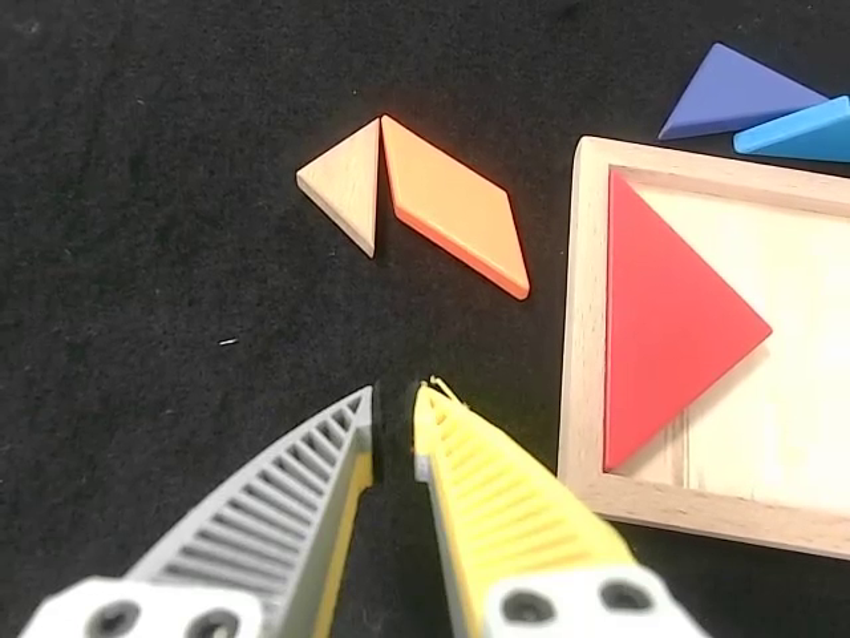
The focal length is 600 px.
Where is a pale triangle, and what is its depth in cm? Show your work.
Location: (348, 178)
Opposite edges: (297, 184), (375, 188)
Span in pixels = sqrt((375 - 297)^2 + (188 - 184)^2) = 78 px
Real span: about 2.5 cm
Distance from the camera = focal length * real span / span in pixels = 600 * 2.5 / 78 = 19.2 cm
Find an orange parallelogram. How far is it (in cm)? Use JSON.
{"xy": [456, 202], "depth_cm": 18.5}
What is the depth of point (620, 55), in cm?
22.3
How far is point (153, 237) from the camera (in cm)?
18.4
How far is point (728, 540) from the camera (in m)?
0.16
